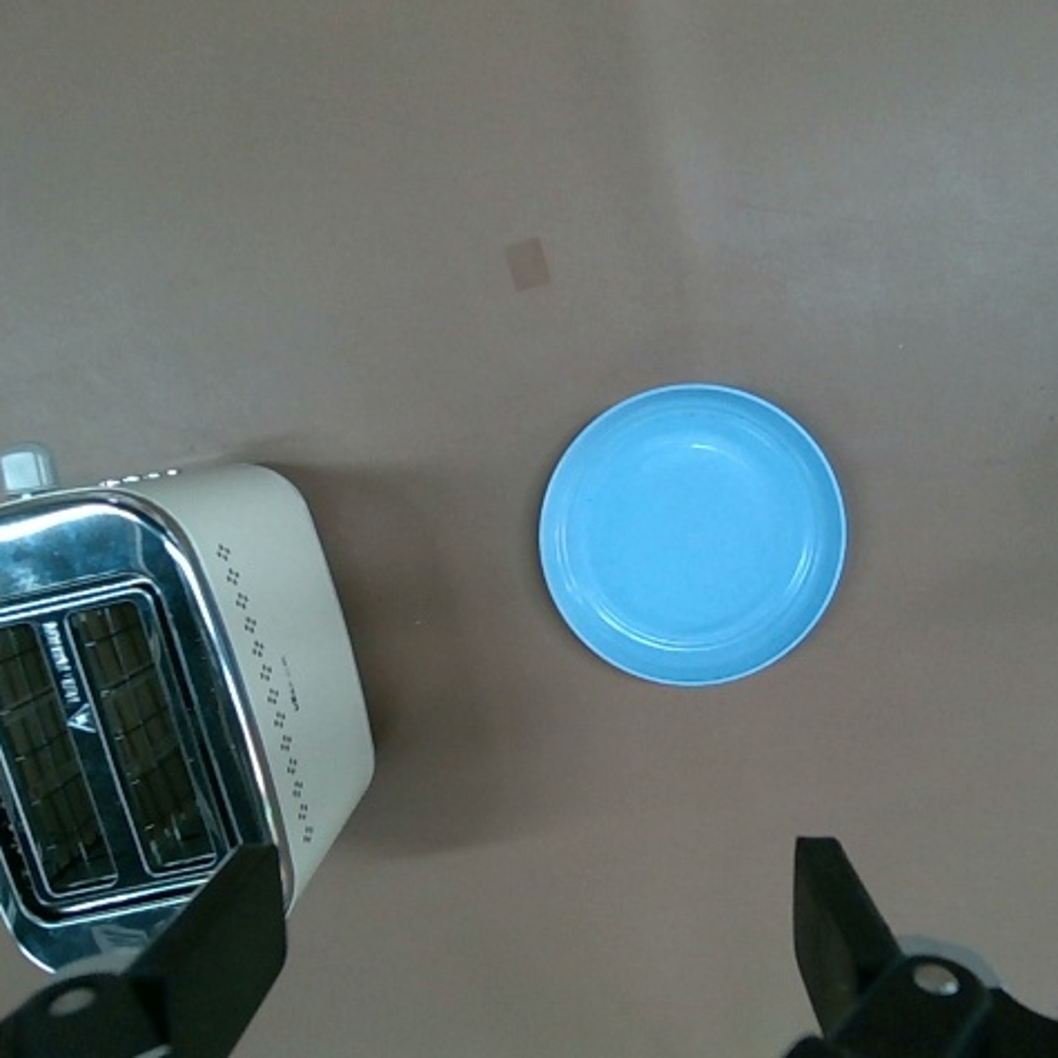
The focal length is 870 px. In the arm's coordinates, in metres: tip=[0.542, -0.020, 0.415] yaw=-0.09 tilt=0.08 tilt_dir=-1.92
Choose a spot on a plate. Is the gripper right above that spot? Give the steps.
Plate: at (693, 506)
Spot straight below the gripper: (597, 521)
Error right in the picture ≈ 0.063 m
Error up in the picture ≈ 0.009 m
Picture right, in the arm's axes = (cos(yaw), sin(yaw)) = (cos(-0.09), sin(-0.09)) = (0.996, -0.090)
Picture up, in the arm's axes = (-sin(yaw), cos(yaw)) = (0.090, 0.996)
Move = error right × picture right + error up × picture up = 0.063 × (0.996, -0.090) + 0.009 × (0.090, 0.996) = (0.064, 0.003) m
Goal = tip + move = (0.542, -0.020) + (0.064, 0.003) = (0.606, -0.017) m
Distance to move = √(0.064² + 0.003²) = 0.064 m
Lined up (within 0.02 m)? 0.064 ≥ 0.02, so no
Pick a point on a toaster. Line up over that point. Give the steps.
Toaster: at (130, 655)
Spot straight below the gripper: (597, 521)
Error right in the picture ≈ -0.235 m
Error up in the picture ≈ -0.041 m
Picture right, in the arm's axes = (cos(yaw), sin(yaw)) = (cos(-0.09), sin(-0.09)) = (0.996, -0.090)
Picture up, in the arm's axes = (-sin(yaw), cos(yaw)) = (0.090, 0.996)
Move = error right × picture right + error up × picture up = -0.235 × (0.996, -0.090) + (-0.041) × (0.090, 0.996) = (-0.238, -0.020) m
Goal = tip + move = (0.542, -0.020) + (-0.238, -0.020) = (0.304, -0.040) m
Distance to move = √((-0.238)² + (-0.020)²) = 0.239 m
Lined up to begin with (within 0.02 m)? 0.239 ≥ 0.02, so no
